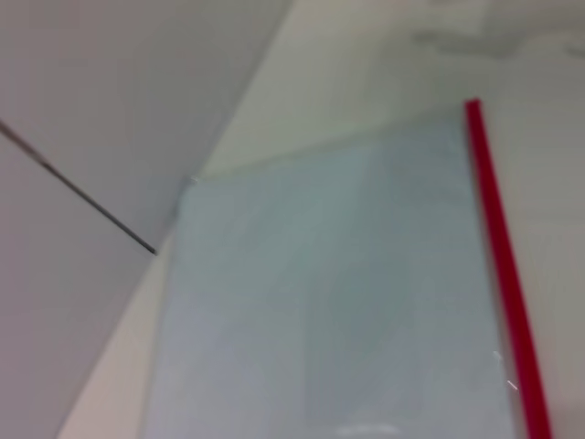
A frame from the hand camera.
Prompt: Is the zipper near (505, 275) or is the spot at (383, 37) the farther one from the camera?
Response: The spot at (383, 37).

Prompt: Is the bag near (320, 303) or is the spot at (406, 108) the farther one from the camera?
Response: The spot at (406, 108).

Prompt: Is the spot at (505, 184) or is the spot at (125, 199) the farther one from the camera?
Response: The spot at (125, 199).

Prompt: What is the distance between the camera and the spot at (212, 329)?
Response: ~0.355 m.

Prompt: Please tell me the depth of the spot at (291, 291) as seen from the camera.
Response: ~0.345 m.

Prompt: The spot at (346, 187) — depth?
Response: ~0.373 m.

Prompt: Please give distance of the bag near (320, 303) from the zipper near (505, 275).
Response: ~0.103 m.

